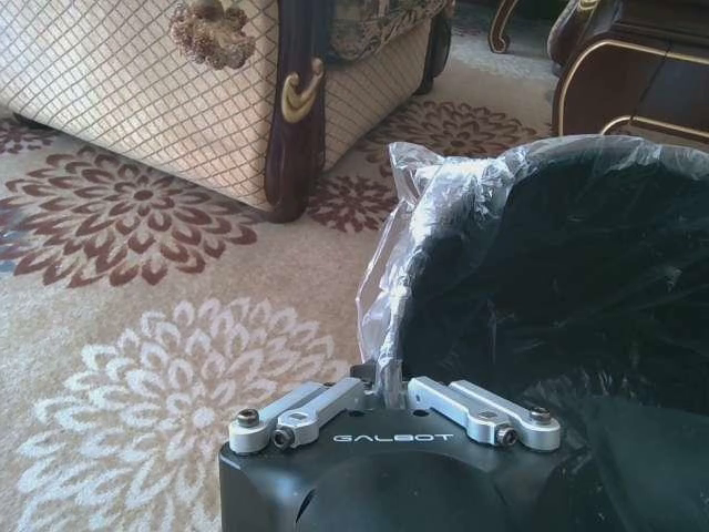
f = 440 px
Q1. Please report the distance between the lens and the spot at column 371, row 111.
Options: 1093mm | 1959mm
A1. 1093mm

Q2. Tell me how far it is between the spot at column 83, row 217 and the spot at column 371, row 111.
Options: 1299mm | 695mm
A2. 695mm

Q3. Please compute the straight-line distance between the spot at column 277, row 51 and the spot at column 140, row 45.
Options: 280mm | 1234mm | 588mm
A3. 280mm

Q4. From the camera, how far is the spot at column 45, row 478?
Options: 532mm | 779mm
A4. 532mm

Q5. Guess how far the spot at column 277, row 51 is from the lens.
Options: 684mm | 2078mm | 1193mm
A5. 684mm

